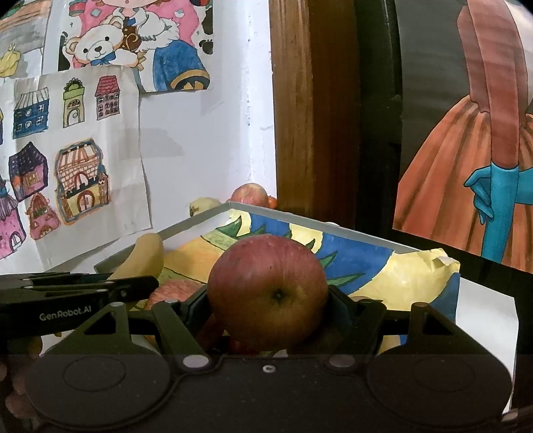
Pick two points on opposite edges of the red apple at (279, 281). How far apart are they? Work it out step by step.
Actual size ≈ 5.6 cm
Edge pixels: (224, 328), (313, 254)
Apparent size = √((313 - 224)² + (328 - 254)²) = 116 px
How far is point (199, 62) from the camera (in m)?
0.337
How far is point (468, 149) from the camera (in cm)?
37.4
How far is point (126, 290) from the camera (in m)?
0.149
